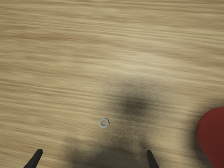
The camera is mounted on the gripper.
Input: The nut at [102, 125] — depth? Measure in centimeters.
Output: ~18.7 centimeters
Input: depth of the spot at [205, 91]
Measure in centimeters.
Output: ~17.7 centimeters
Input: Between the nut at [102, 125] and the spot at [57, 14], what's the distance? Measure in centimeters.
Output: ~13.3 centimeters
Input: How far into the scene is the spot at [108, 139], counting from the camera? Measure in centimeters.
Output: ~18.9 centimeters
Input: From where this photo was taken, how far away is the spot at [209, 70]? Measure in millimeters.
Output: ~178 millimeters
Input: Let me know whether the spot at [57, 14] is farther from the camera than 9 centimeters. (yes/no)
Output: yes
